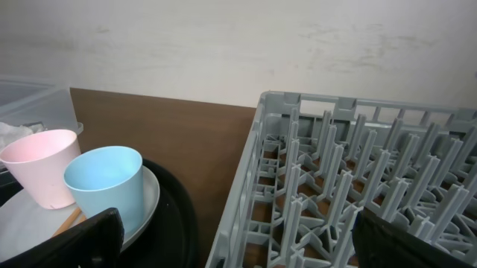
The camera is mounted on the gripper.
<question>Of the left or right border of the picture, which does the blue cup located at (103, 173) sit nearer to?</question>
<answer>left</answer>
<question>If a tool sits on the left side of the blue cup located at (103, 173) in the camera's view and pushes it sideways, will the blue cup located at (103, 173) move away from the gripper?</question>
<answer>no</answer>
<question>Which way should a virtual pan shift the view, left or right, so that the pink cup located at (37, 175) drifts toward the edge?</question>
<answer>right</answer>
